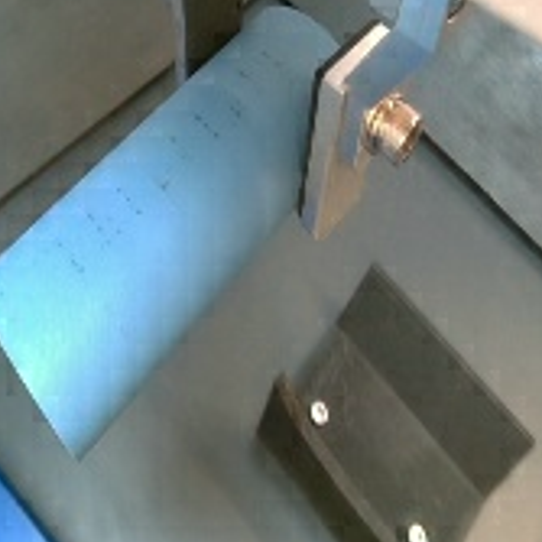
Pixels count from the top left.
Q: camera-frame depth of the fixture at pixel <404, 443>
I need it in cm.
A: about 32.4 cm
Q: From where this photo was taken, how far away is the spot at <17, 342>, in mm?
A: about 106 mm
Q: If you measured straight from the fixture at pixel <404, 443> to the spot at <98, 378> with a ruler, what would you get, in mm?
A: about 250 mm
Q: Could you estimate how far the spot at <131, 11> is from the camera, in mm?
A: about 376 mm
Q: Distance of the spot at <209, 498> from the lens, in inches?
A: about 11.9 in
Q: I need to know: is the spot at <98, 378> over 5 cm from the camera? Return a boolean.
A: true
